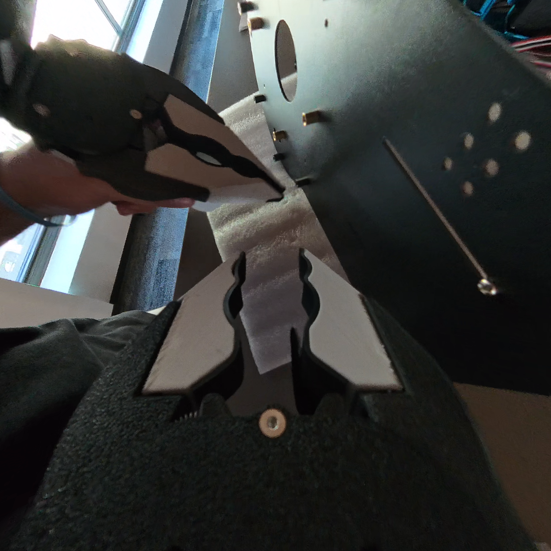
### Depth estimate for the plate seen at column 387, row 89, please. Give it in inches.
About 3.3 in from the camera.

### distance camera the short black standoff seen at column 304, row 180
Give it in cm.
Depth: 18.1 cm.

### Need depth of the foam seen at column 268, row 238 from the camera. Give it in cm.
About 19.9 cm from the camera.

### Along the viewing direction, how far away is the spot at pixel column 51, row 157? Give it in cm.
That's 15.0 cm.

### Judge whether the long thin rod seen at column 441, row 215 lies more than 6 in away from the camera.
no

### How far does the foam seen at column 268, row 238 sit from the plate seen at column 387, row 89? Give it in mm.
roughly 130 mm

